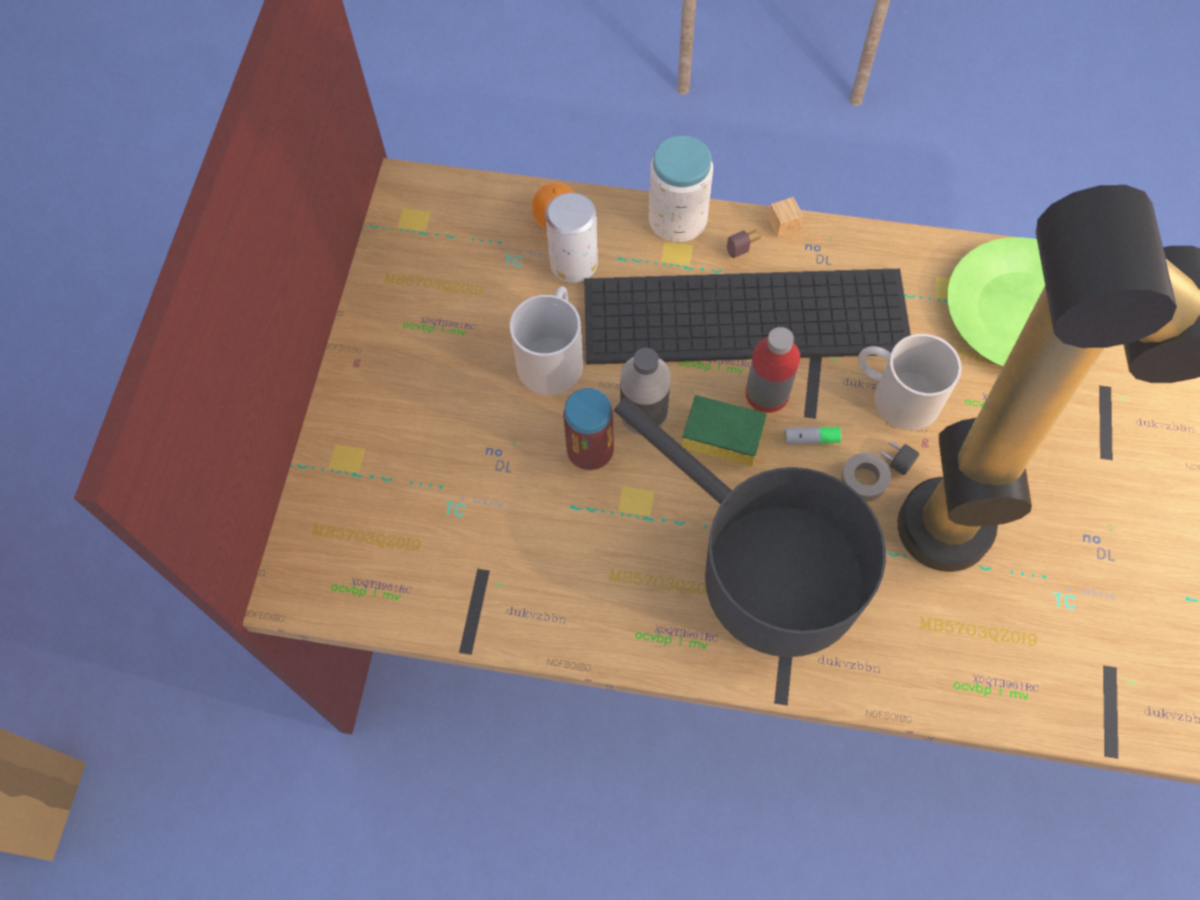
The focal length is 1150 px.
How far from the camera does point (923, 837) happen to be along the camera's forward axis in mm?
1896

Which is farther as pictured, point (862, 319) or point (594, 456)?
point (862, 319)

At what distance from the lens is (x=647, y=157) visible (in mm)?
2483

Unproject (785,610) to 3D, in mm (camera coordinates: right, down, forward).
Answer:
(224, 194, 1392)

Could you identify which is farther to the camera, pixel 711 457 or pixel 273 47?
pixel 711 457

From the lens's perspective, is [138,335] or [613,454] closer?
[138,335]

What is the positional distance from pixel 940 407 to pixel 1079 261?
58.8 centimetres

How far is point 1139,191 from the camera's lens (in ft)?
2.93

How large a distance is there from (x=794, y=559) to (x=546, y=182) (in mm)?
659

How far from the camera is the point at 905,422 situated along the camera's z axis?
1.48 metres

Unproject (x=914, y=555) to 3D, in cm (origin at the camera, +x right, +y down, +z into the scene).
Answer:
(38.5, 12.9, 141.1)

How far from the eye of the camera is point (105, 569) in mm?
2113

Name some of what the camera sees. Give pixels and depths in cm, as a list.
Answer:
- can (572, 237): 149.3 cm

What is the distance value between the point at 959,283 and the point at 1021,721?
23.10 inches

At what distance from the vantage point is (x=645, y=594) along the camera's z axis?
140.7 centimetres

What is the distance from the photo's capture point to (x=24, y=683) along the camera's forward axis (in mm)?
2027

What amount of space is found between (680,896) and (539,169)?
1480 mm

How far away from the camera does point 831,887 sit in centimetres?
186.6
